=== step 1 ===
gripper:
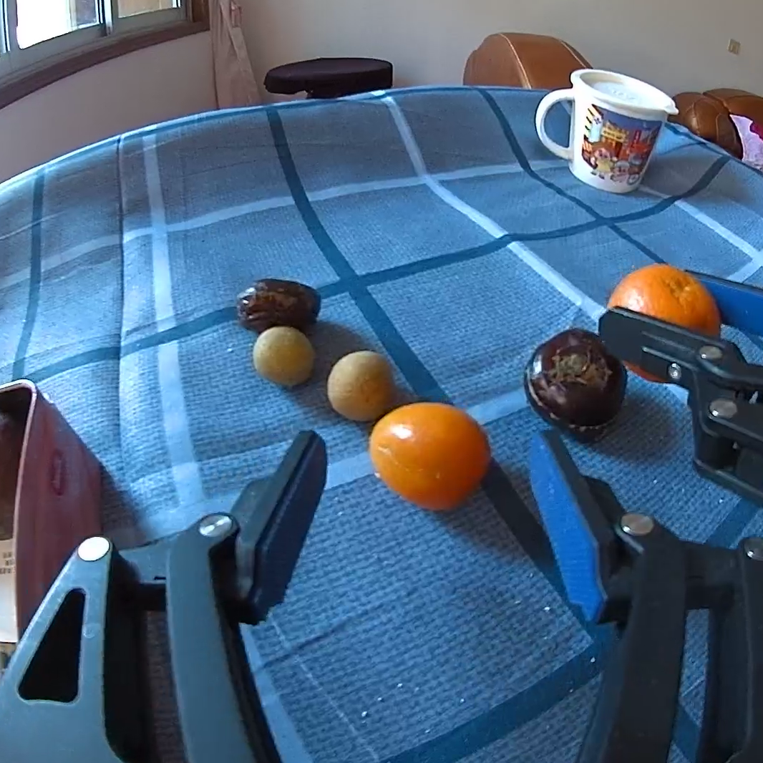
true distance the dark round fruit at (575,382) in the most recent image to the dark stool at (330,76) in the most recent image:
1898 millimeters.
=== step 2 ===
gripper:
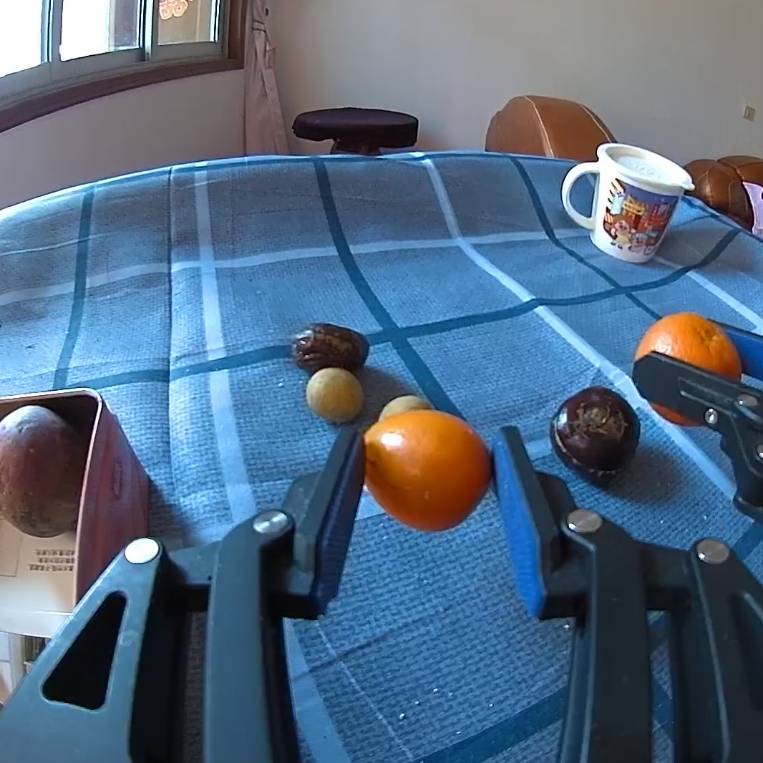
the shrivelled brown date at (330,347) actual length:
38 millimeters.
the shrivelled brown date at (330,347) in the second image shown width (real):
21 millimeters.
